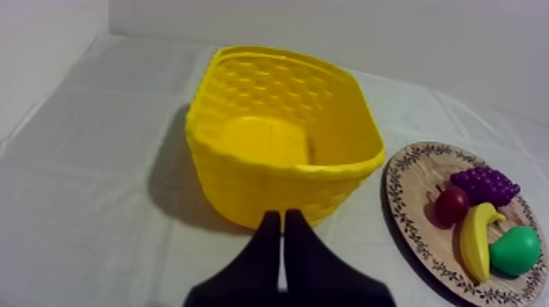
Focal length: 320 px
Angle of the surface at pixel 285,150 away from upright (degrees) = 89 degrees
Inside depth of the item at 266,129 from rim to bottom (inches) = 4 in
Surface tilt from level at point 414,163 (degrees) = 7 degrees
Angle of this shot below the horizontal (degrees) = 41 degrees
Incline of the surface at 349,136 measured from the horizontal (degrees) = 78 degrees
